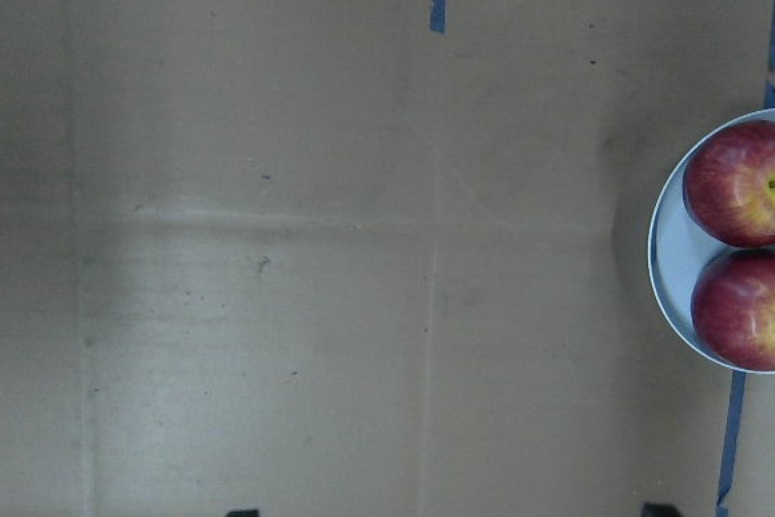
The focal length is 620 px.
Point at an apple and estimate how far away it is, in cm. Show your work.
Pixel: (755, 177)
Edge pixels: (754, 120), (754, 246)
Size in pixels = 246 - 120 = 126 px
True size ≈ 7.7 cm
Depth = focal length × true size / size in pixels = 620 × 7.7 / 126 = 37.9 cm
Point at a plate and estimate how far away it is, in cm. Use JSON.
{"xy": [682, 247], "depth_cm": 43.4}
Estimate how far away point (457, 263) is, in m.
0.439
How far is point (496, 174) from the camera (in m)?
0.431
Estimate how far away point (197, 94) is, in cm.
42.0
